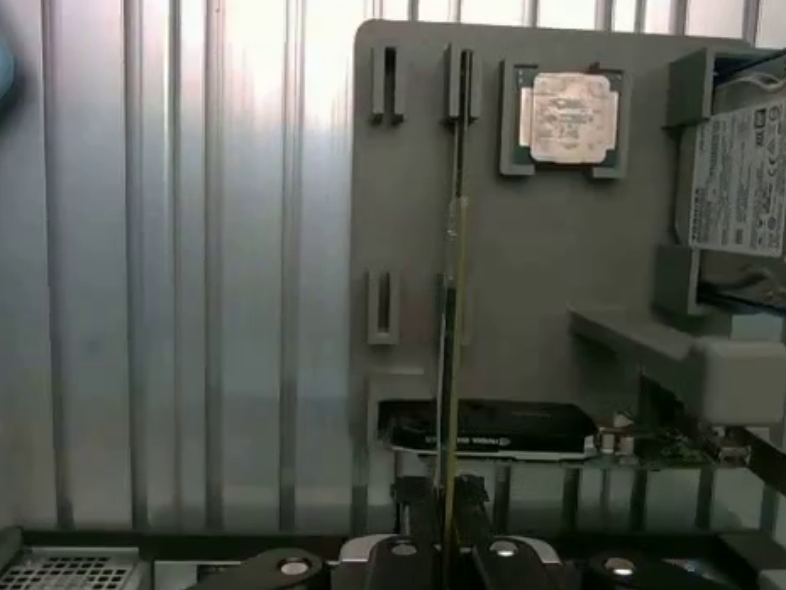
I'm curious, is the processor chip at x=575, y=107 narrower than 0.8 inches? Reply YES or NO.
NO
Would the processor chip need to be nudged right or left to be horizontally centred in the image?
Left
